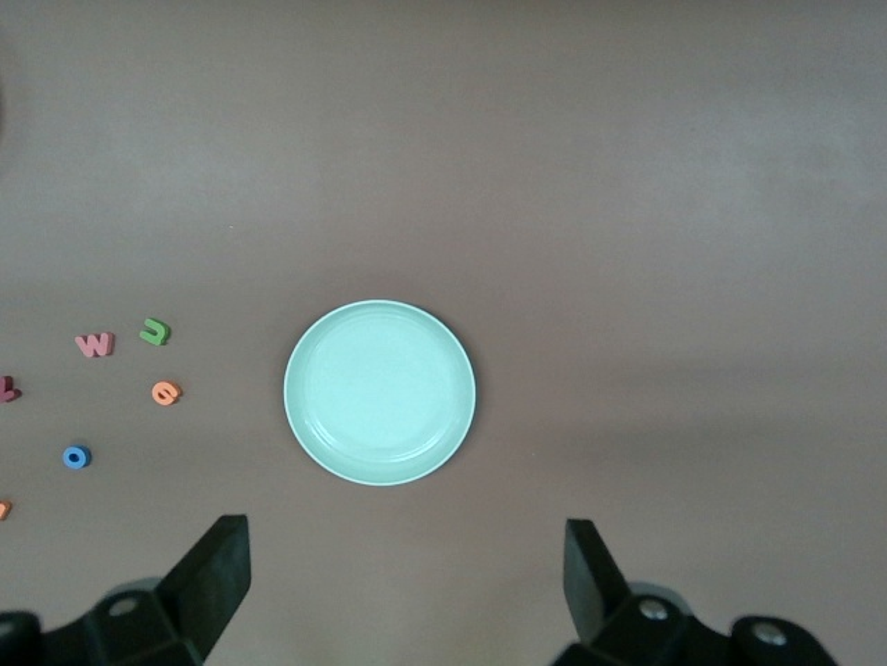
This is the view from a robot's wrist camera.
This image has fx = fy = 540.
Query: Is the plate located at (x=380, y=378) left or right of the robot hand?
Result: I'd say left.
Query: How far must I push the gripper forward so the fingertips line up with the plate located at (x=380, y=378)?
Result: Looks like 408 mm.
